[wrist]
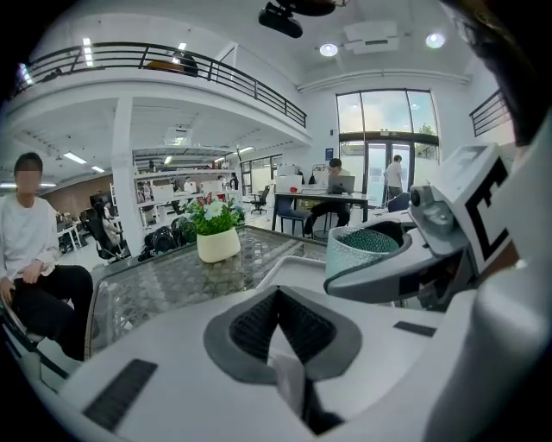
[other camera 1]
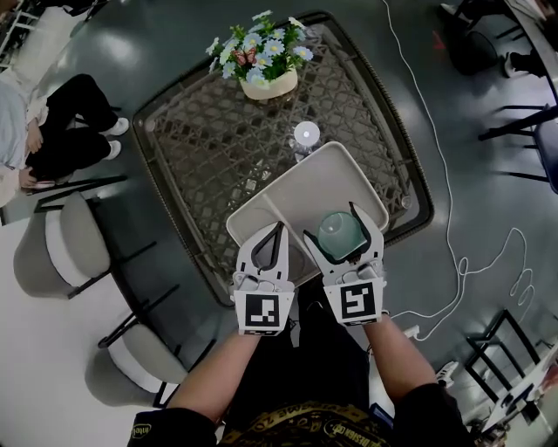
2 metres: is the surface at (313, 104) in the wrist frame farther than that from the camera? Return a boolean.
True
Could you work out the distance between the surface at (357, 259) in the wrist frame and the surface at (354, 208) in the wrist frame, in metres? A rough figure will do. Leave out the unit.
5.0
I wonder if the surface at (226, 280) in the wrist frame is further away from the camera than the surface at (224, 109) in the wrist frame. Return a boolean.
False
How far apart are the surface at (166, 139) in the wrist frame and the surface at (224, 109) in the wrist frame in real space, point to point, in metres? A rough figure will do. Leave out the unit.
1.2
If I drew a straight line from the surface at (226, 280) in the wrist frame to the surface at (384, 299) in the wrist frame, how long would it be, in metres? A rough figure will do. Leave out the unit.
0.3
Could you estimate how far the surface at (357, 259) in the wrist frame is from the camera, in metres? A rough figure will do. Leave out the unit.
0.1
